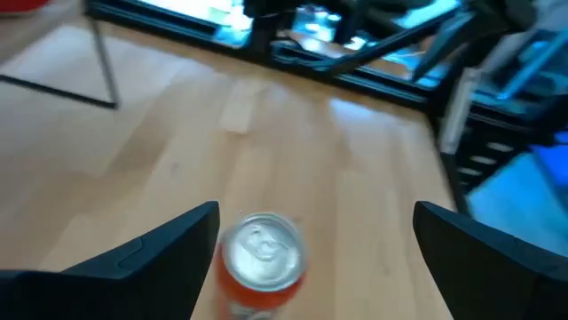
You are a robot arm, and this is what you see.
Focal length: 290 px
Query: How far is the can laterally from where the fingertips are? A rough figure will do.
Result: The side-to-side move that centers the gripper on the can is 1 inch to the left.
Query: What distance along the pointing axis separates the jaws from the can? A rough figure will do.
Result: Counting only the direction the gripper points, the can is ahead of the jaw tips by 2 inches.
